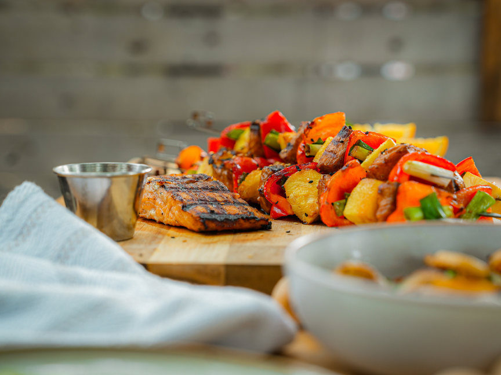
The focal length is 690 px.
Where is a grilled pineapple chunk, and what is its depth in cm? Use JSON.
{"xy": [304, 194], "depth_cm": 54.2}
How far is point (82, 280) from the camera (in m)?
0.385
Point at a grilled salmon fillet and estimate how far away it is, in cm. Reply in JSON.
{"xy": [198, 204], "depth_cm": 51.5}
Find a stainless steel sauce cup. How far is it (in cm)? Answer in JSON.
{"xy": [104, 194], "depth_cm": 47.1}
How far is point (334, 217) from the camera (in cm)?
51.1
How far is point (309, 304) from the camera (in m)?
0.326
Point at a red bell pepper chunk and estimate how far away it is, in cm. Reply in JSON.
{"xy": [418, 157], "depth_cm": 46.6}
